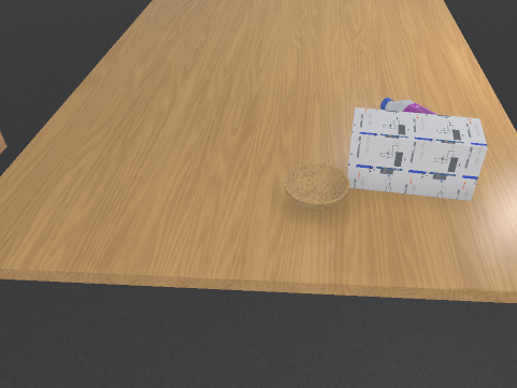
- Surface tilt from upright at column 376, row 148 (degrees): 0
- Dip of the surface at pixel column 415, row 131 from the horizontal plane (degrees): 0
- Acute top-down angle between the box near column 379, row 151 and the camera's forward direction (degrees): 75
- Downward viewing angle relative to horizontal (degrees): 41
